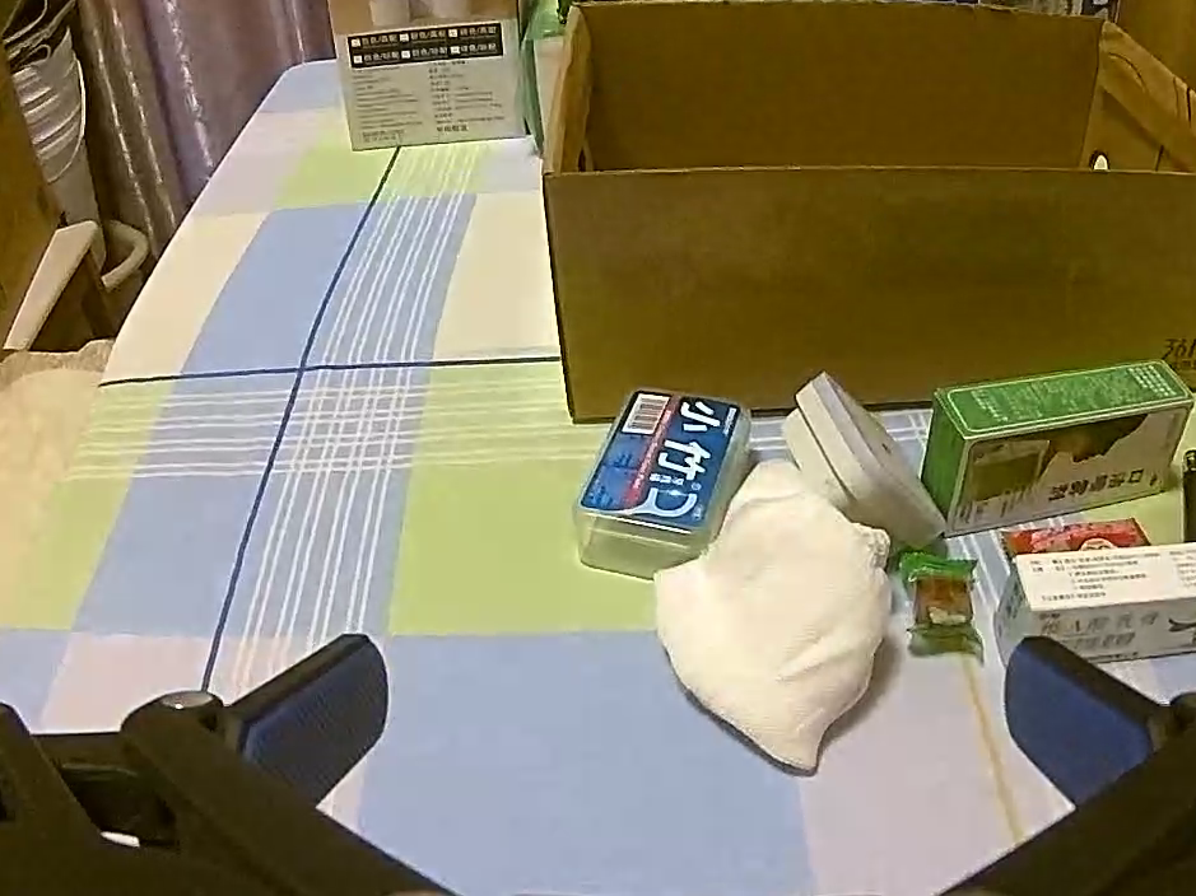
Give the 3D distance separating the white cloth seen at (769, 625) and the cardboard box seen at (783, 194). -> A straight line from the white cloth seen at (769, 625) to the cardboard box seen at (783, 194) would be 165 mm long.
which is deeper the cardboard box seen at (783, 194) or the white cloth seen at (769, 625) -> Measured from the camera, the farther of the cardboard box seen at (783, 194) and the white cloth seen at (769, 625) is the cardboard box.
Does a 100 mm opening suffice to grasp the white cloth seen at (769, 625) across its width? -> Yes.
